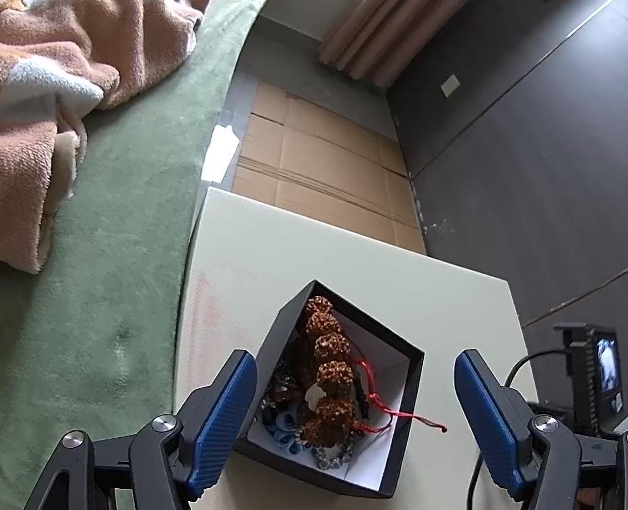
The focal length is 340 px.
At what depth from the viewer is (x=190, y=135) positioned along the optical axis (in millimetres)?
318

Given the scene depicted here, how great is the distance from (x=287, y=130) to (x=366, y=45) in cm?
67.2

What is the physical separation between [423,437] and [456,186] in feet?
3.269

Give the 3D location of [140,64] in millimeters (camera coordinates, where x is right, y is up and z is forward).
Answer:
(-187, 197, 284)

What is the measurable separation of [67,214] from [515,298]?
930 millimetres

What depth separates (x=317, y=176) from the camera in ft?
3.553

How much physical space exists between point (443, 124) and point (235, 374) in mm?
1353

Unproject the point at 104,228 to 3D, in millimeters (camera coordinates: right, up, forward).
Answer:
(-160, 20, 225)

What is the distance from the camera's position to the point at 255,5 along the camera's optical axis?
1.931ft

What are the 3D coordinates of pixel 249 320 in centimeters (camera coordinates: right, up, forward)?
(-4.9, -4.9, 25.2)

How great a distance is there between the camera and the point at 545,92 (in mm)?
791

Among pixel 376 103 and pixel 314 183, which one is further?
pixel 376 103

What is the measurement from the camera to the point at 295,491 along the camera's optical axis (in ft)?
0.642

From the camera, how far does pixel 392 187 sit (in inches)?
49.29

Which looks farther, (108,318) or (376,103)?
(376,103)

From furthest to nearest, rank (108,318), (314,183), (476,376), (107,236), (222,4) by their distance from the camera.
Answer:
(314,183)
(222,4)
(107,236)
(108,318)
(476,376)

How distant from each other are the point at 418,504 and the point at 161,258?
29.2 cm

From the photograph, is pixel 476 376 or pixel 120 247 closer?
pixel 476 376

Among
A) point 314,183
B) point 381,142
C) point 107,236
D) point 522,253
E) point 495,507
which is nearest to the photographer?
point 107,236

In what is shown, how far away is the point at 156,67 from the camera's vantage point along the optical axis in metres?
0.309

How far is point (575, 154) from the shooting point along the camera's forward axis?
0.683m

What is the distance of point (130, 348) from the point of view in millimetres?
198

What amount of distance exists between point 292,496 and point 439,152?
1260mm
